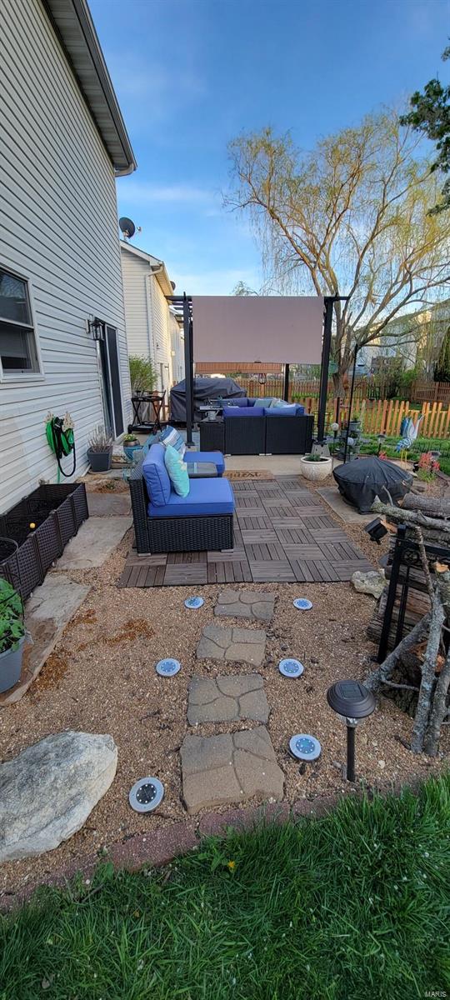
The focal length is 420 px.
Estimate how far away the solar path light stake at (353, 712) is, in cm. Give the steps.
Endpoints: (330, 686), (354, 782)
Physical size ~ 34.0 cm
Size in the image = sqrt((354 - 330)**2 + (782 - 686)**2) = 99 px
Depth = focal length * physical size / size in the image = 420 * 34.0 / 99 = 144.2 cm
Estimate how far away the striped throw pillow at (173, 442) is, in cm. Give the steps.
Endpoints: (161, 432), (186, 449)
Physical size ~ 33.3 cm
Size in the image = sqrt((186 - 161)**2 + (449 - 432)**2) = 30 px
Depth = focal length * physical size / size in the image = 420 * 33.3 / 30 = 466.2 cm
